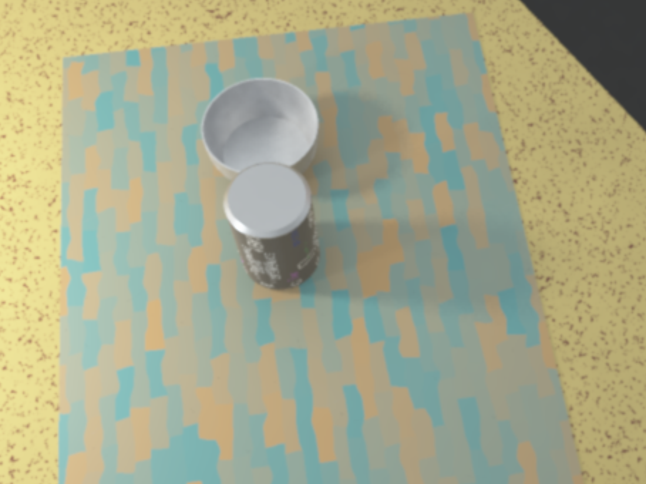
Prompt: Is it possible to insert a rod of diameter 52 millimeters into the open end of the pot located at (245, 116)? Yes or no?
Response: Yes.

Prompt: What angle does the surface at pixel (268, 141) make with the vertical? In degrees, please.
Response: 90 degrees.

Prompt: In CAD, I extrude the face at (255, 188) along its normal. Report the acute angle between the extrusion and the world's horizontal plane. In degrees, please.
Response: 90 degrees.

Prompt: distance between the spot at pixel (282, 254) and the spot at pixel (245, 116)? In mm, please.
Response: 209 millimeters.

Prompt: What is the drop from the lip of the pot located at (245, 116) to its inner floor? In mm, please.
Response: 45 millimeters.

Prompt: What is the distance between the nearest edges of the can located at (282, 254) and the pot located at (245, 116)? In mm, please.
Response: 25 millimeters.

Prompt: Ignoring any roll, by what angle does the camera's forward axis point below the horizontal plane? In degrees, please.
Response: 61 degrees.

